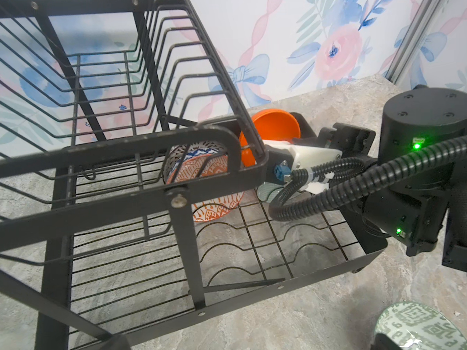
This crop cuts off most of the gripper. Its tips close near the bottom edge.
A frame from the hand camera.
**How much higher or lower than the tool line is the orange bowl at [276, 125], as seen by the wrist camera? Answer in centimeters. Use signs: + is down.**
-1.4

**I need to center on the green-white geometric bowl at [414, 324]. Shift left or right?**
right

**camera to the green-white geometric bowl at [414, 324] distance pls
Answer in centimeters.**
31.6

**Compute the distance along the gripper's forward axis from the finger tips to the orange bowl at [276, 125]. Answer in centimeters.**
36.8

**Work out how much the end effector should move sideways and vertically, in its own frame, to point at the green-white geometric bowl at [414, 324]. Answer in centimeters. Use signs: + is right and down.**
21.3, 18.1

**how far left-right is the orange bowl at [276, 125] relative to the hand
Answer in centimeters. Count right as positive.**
5.0

